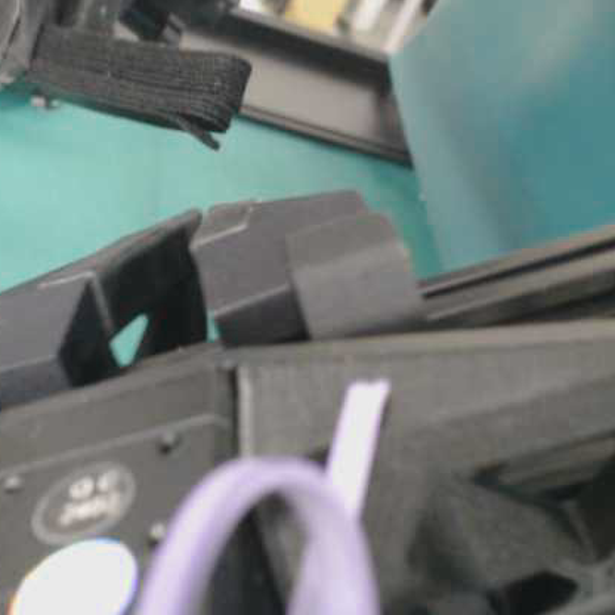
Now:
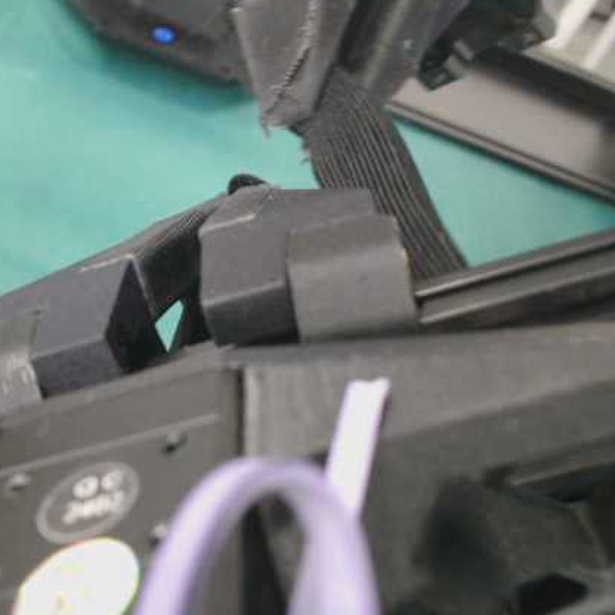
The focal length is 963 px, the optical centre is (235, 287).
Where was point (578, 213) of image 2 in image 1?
[352, 169]
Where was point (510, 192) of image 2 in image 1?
[291, 157]
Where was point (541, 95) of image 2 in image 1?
[316, 69]
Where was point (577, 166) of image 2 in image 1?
[350, 129]
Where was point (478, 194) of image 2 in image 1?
[262, 161]
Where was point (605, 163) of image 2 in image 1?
[378, 124]
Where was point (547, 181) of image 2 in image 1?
[324, 144]
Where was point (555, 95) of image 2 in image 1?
[328, 68]
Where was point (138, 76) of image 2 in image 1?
out of view
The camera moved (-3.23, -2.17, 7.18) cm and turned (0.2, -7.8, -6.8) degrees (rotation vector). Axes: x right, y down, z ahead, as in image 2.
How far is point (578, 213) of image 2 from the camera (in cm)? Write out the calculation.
Same point in image 1: (352, 169)
Lens distortion: small
Without the rotation = (352, 169) rotated by (-0.2, 7.8, 6.8) degrees = (501, 192)
Disparity in x = 501 − 578 = -77 px
Pixels from centre = 501 − 235 = 266 px
Depth = (focal length × move right − pixels from centre × move ahead) / disparity = (963 × (-3.23) − 266 × 7.18) / (-77) = (-3110.49 − 1909.88) / (-77) = -5020.37 / (-77) = 65.2 cm
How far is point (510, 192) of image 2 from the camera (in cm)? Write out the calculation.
Same point in image 1: (291, 157)
Lens distortion: small
Without the rotation = (291, 157) rotated by (-0.2, 7.8, 6.8) degrees = (439, 174)
Disparity in x = 439 − 510 = -71 px
Pixels from centre = 439 − 235 = 204 px
Depth = (focal length × move right − pixels from centre × move ahead) / disparity = (963 × (-3.23) − 204 × 7.18) / (-71) = (-3110.49 − 1464.72) / (-71) = -4575.21 / (-71) = 64.4 cm
